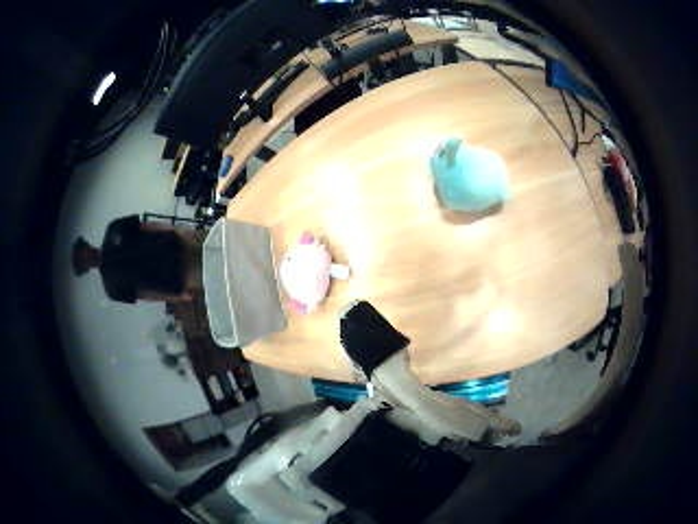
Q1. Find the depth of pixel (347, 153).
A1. Around 37.3 centimetres.

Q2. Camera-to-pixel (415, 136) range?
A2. Around 29.0 centimetres.

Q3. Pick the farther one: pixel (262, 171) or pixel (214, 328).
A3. Pixel (262, 171).

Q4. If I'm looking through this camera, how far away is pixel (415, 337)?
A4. Around 28.3 centimetres.

